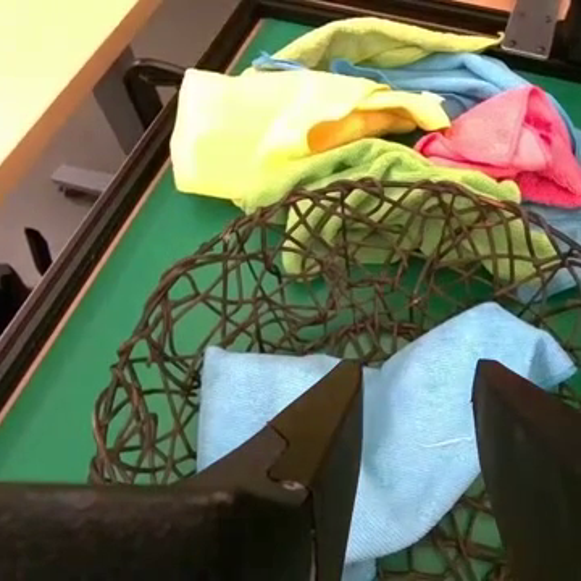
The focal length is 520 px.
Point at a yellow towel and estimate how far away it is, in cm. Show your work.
Location: (381, 42)
Opposite edges: (289, 44), (499, 39)
Apparent span = sqrt((499 - 289)**2 + (44 - 39)**2) = 210 px
Actual span ~ 20.0 cm
Depth = focal length * actual span / apparent span = 520 * 20.0 / 210 = 49.5 cm
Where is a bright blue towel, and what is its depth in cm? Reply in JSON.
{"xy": [422, 468], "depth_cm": 30.3}
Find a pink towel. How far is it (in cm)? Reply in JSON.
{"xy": [504, 139], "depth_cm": 40.4}
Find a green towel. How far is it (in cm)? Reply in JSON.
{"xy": [407, 210], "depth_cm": 35.5}
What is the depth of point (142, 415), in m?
0.284
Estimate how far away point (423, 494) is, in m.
0.296
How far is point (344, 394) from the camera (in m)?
0.086
